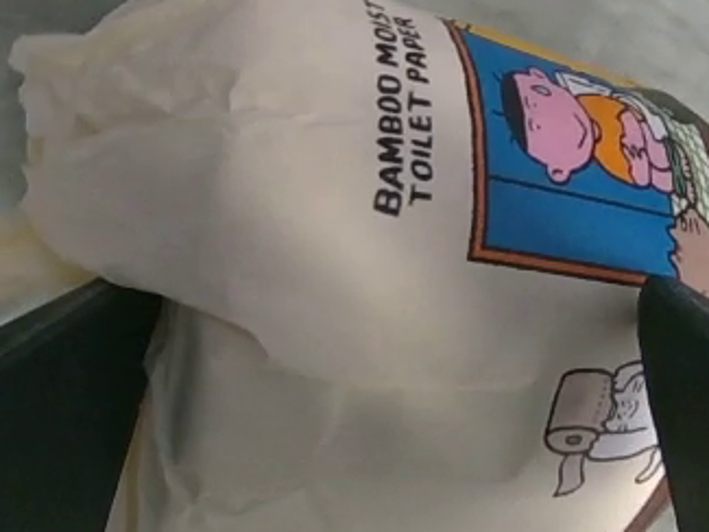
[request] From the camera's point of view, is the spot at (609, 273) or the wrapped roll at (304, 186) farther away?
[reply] spot at (609, 273)
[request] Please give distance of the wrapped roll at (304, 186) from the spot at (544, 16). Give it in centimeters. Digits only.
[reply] 13.8
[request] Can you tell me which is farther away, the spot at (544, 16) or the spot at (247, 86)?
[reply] spot at (544, 16)
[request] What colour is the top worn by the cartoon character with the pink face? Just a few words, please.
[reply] Orange
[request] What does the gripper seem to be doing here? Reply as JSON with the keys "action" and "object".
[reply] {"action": "grasping", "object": "paper-wrapped package"}
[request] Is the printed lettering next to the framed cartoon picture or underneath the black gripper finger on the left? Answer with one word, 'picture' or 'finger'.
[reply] picture
